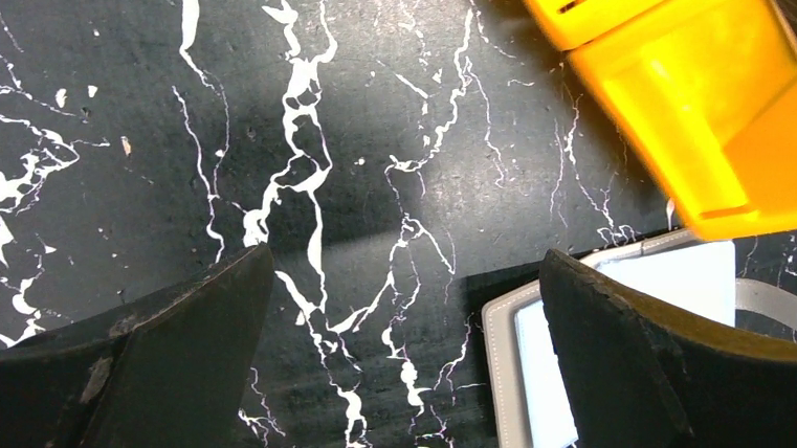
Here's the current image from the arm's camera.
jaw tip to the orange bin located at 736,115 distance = 21.0 centimeters
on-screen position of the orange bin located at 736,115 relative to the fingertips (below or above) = above
